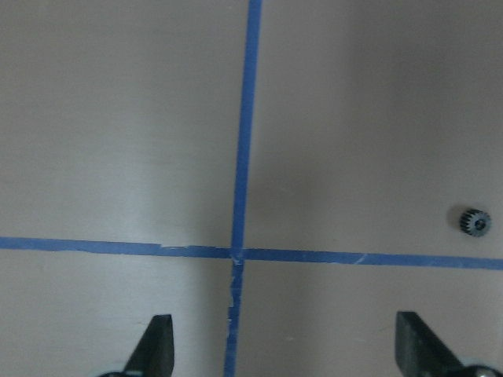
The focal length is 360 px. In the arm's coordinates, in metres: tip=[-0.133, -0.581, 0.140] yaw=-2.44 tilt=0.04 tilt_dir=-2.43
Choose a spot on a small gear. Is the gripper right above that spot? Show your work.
Small gear: at (474, 221)
Where the gripper would land: (263, 239)
Offset right in the picture ≈ 0.175 m
Offset up in the picture ≈ 0.012 m
Picture right, in the arm's axes = (cos(yaw), sin(yaw)) = (cos(-2.44), sin(-2.44)) = (-0.764, -0.645)
Picture up, in the arm's axes = (-sin(yaw), cos(yaw)) = (0.645, -0.764)
Move = offset right * picture right + offset up * picture up = 0.175 * (-0.764, -0.645) + 0.012 * (0.645, -0.764) = (-0.126, -0.122) m
Target = tip + move = (-0.133, -0.581) + (-0.126, -0.122) = (-0.259, -0.703) m
Distance to move = sqrt((-0.126)^2 + (-0.122)^2) = 0.175 m
Lined up (within 0.02 m)? 0.175 >= 0.02, so no
